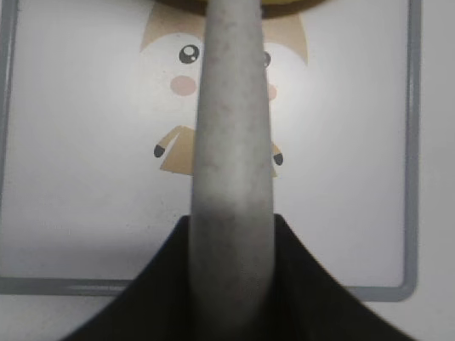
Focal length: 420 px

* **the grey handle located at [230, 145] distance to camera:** 8.2 cm
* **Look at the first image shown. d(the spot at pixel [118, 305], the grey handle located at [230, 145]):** 3.6 cm
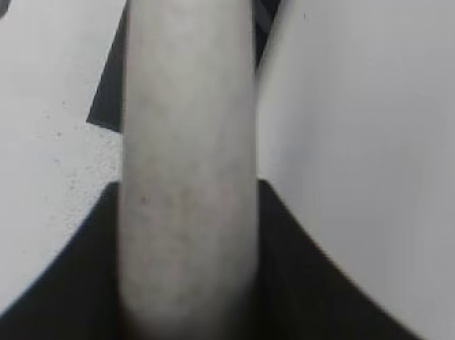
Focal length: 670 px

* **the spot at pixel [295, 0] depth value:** 35.6 cm
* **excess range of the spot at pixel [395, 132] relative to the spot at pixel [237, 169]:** 28.8 cm
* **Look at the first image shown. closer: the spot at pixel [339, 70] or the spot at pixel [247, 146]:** the spot at pixel [247, 146]
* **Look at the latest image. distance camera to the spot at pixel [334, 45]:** 36.2 cm
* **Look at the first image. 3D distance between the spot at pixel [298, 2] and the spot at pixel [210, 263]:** 18.5 cm
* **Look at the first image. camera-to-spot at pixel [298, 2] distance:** 22.5 cm
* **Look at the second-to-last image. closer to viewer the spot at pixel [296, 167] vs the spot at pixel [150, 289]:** the spot at pixel [150, 289]
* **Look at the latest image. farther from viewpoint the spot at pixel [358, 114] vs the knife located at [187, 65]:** the spot at pixel [358, 114]
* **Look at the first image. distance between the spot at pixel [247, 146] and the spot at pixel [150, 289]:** 3.4 cm
